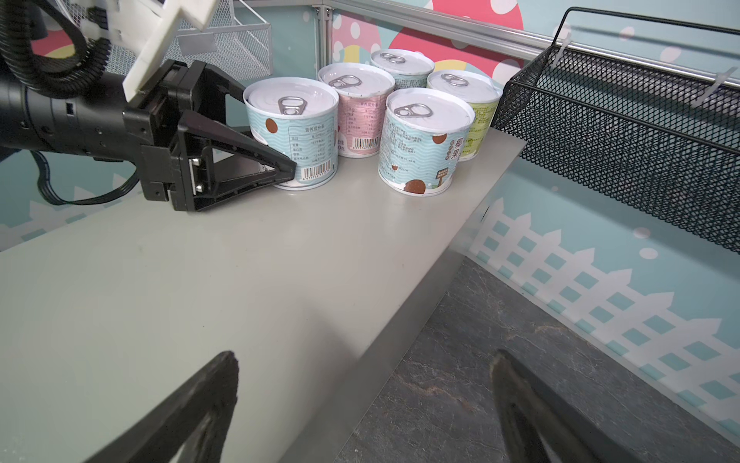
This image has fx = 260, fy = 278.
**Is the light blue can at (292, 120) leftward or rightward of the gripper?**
left

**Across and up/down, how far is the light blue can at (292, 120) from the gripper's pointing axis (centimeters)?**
left: 4.8, up: 6.4

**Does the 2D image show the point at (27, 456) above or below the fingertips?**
below

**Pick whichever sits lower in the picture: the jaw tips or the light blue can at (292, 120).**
the jaw tips

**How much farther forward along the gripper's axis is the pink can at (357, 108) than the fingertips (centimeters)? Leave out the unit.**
19.2

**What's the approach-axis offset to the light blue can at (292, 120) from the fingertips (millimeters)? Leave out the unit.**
134

